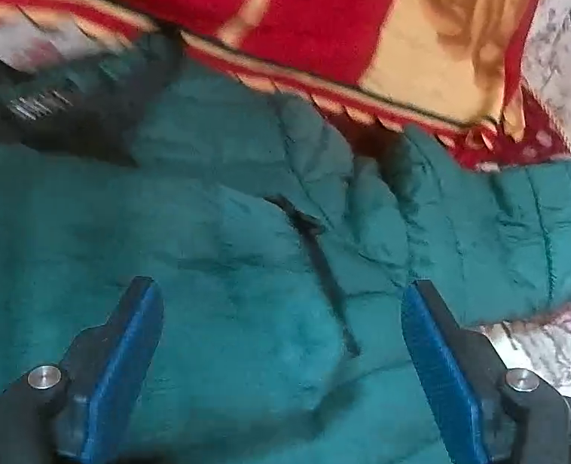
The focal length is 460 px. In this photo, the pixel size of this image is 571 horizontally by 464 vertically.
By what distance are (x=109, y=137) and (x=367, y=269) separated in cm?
17.5

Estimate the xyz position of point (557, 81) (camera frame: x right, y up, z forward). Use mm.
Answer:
(376, 196, 538)

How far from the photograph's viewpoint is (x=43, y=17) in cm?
24.2

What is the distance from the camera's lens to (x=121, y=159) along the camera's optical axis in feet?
0.82

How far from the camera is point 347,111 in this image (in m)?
0.41

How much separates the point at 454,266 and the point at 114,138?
233mm

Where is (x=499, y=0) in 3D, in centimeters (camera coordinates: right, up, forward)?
(23.7, 24.7, 42.4)

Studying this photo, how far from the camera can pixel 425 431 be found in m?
0.24

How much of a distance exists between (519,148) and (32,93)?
462 mm

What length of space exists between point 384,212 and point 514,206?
20.1 cm

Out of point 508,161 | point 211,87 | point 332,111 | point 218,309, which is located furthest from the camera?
point 508,161

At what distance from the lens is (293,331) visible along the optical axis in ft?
0.75

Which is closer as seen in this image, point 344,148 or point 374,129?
point 344,148

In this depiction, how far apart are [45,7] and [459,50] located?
1.280 feet

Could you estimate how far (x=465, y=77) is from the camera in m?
0.45

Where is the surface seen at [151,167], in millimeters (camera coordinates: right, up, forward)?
(-78, 36, 261)

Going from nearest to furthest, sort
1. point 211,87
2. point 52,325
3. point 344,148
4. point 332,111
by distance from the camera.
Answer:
point 52,325
point 211,87
point 344,148
point 332,111

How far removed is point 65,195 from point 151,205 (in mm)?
42

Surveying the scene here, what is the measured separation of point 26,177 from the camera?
17.8 cm

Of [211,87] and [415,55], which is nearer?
[211,87]

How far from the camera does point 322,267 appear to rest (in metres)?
0.27

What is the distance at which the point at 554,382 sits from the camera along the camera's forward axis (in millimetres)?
382

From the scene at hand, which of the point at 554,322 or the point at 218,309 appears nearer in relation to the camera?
the point at 218,309
